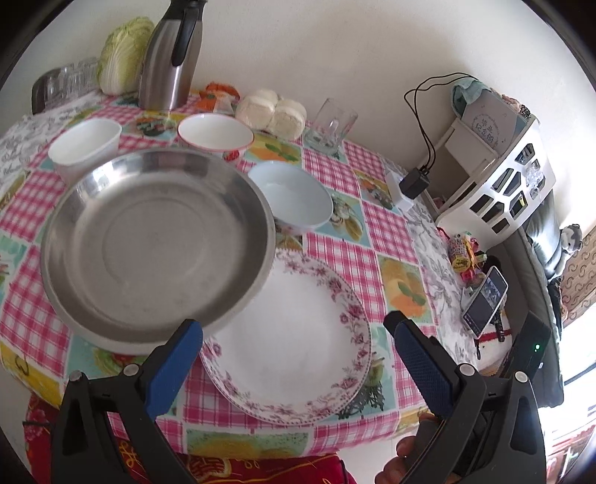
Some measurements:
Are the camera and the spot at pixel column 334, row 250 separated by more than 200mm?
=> Yes
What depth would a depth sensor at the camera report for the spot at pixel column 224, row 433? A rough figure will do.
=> Roughly 144mm
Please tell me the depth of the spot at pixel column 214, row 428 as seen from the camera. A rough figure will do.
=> Roughly 143mm
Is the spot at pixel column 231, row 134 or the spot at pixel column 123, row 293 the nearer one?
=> The spot at pixel column 123, row 293
